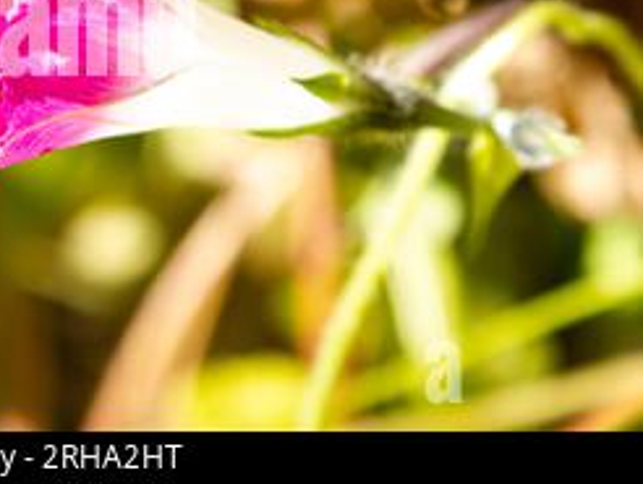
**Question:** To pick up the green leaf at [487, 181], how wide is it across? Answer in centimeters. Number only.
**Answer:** 0.4

